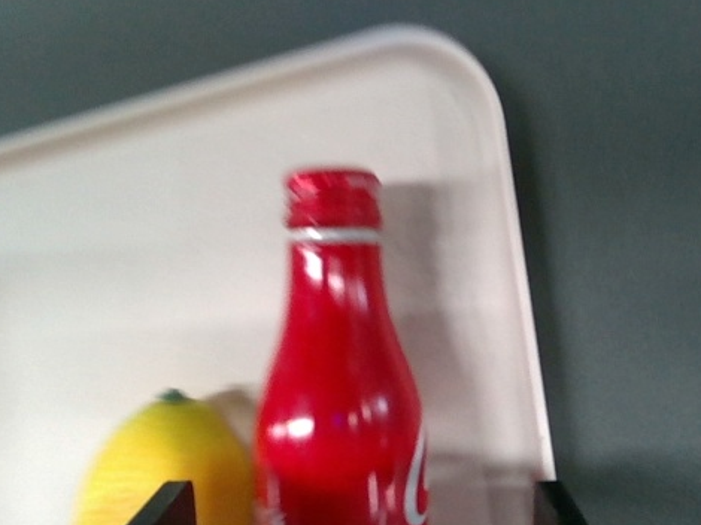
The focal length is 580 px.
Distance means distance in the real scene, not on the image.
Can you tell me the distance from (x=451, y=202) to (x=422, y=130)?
2.7 cm

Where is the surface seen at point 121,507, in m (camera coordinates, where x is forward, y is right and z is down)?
(0.188, -0.075, 0.080)

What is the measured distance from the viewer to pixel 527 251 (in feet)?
0.628

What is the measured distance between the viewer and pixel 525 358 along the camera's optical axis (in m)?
0.191

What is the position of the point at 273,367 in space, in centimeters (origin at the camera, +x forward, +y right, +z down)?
(17.3, -2.3, 3.2)

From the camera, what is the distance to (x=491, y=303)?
0.638 ft

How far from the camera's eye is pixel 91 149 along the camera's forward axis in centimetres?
24.9

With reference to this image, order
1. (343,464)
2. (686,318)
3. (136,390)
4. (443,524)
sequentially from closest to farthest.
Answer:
(343,464) < (686,318) < (443,524) < (136,390)

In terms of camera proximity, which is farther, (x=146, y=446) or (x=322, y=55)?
(x=322, y=55)

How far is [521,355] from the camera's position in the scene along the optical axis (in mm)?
191

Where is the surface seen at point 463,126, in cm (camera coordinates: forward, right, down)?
(19.9, 3.9, -4.7)

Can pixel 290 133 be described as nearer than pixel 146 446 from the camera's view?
No

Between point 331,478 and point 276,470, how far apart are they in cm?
1.7

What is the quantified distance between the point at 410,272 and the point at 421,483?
0.073 metres

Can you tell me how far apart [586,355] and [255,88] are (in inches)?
6.09

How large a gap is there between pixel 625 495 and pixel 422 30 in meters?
0.173

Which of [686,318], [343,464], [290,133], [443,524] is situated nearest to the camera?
[343,464]

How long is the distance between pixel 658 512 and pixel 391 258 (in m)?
0.123

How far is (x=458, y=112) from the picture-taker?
7.85 inches

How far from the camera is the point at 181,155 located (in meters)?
0.235

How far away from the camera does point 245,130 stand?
226 mm

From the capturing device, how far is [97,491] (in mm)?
196

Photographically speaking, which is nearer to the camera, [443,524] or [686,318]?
[686,318]
